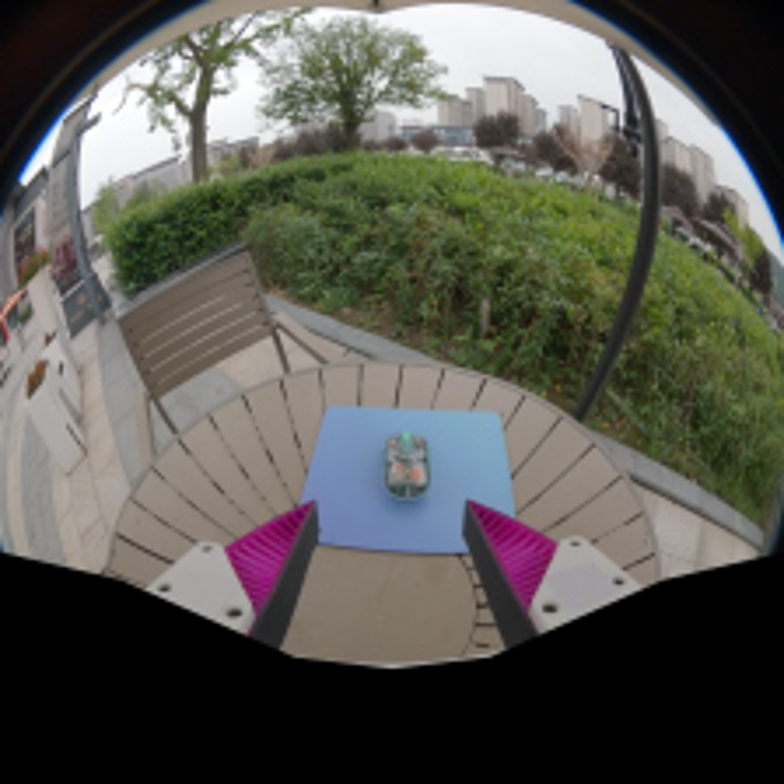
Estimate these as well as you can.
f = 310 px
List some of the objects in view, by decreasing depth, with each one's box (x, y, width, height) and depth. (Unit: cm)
1. brown slatted chair: [119, 245, 231, 210], 74.5 cm
2. blue mat: [301, 406, 213, 147], 39.9 cm
3. clear toy car: [385, 430, 45, 70], 36.4 cm

